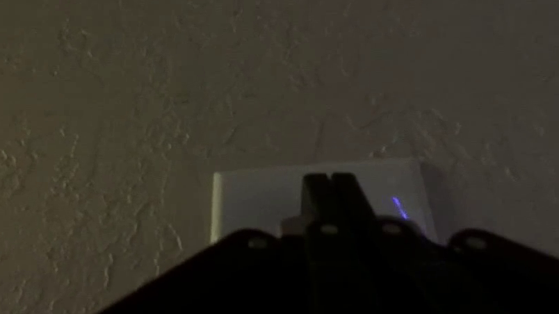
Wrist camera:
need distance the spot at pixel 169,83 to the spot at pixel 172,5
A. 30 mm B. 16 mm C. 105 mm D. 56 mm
D
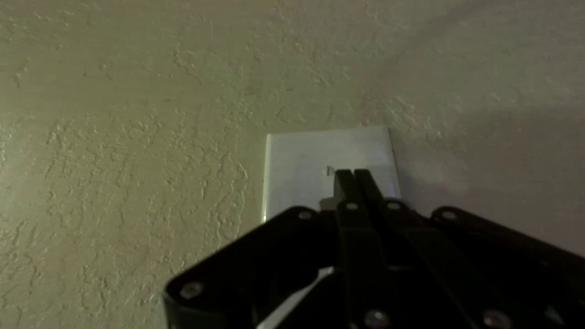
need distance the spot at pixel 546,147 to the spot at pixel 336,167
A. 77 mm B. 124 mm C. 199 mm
B
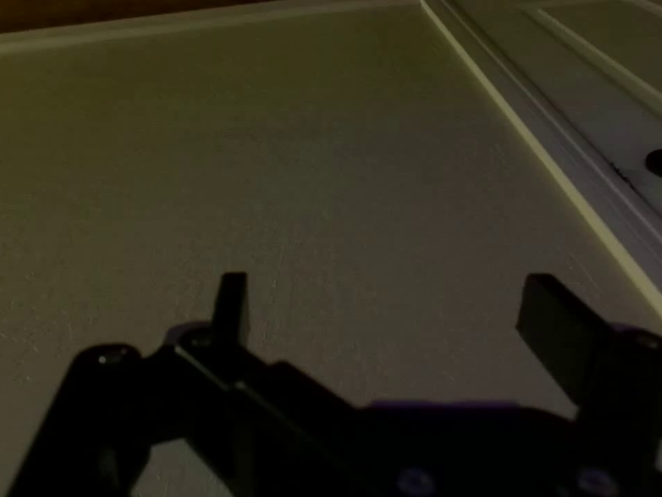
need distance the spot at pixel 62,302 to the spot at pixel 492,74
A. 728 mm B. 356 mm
A
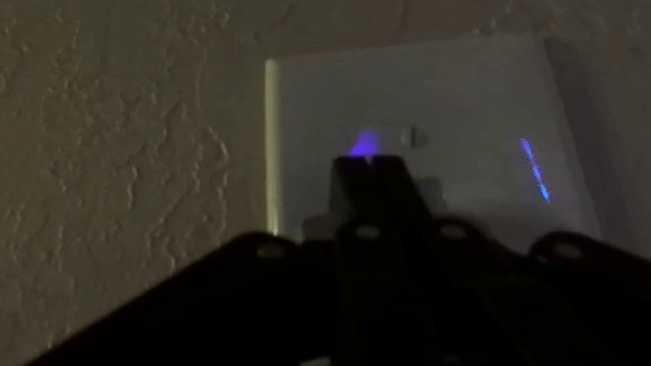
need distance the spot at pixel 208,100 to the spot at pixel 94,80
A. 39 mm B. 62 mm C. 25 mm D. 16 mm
A
